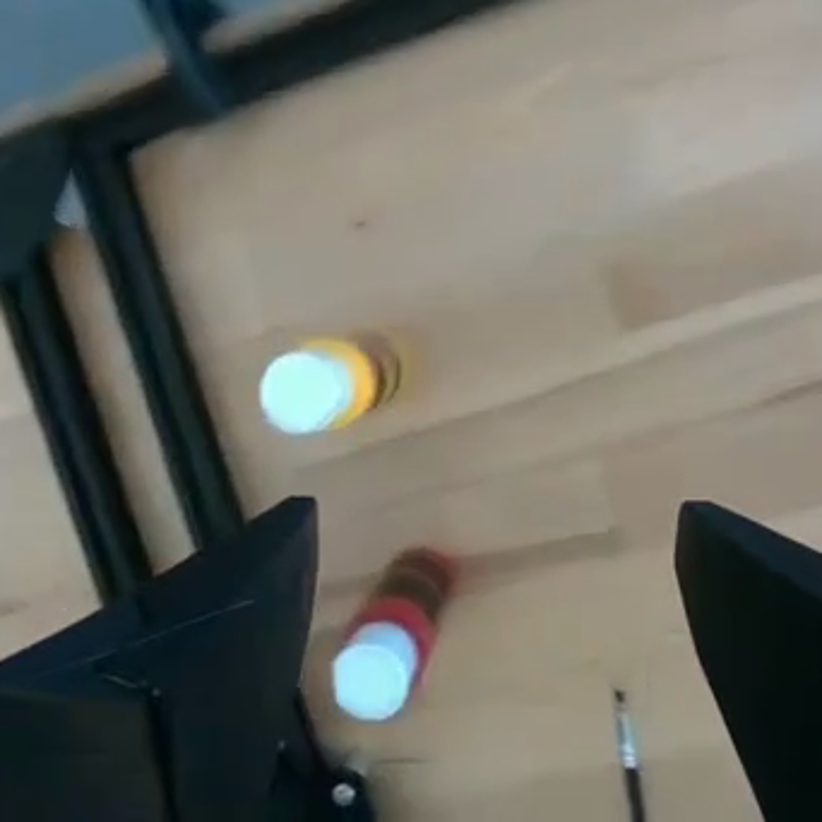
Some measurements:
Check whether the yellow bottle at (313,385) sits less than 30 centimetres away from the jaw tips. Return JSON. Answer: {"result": true}
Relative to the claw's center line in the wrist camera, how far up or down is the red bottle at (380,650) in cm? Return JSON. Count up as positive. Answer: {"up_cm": -11.8}
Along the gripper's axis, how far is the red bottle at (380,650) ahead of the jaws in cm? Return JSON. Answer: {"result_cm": 12.5}
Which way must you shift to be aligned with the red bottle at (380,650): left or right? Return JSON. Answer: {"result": "left"}
